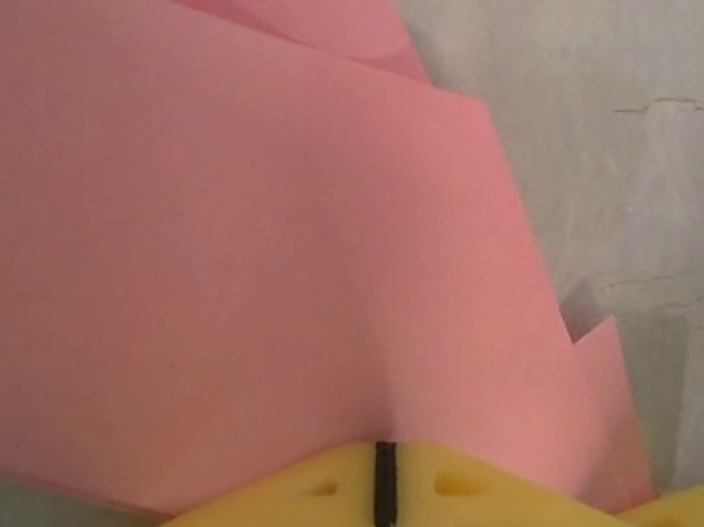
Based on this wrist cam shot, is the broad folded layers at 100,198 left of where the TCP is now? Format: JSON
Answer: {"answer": true}
